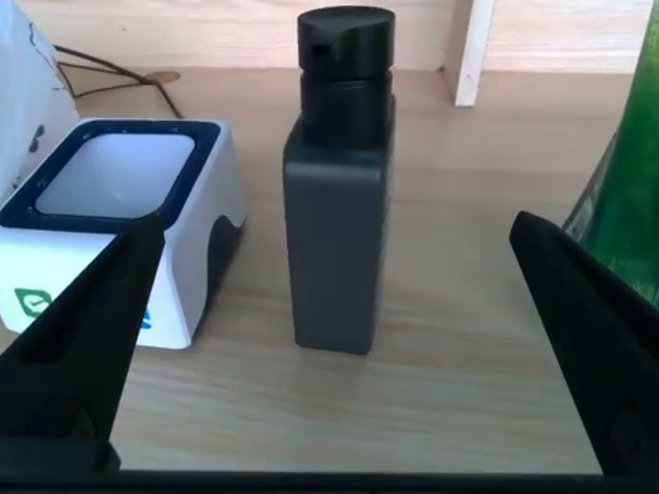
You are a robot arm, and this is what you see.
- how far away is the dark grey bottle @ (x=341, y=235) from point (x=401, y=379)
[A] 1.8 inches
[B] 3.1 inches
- [B]
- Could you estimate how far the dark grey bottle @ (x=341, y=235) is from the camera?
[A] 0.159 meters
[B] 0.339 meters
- [A]
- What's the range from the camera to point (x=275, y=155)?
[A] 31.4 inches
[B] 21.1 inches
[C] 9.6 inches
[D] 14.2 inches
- [D]
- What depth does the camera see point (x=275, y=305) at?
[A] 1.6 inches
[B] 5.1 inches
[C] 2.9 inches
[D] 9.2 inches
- [D]
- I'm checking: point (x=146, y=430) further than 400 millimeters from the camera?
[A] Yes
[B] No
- [B]
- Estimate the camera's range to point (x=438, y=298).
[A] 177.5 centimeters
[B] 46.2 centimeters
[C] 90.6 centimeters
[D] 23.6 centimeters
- [D]
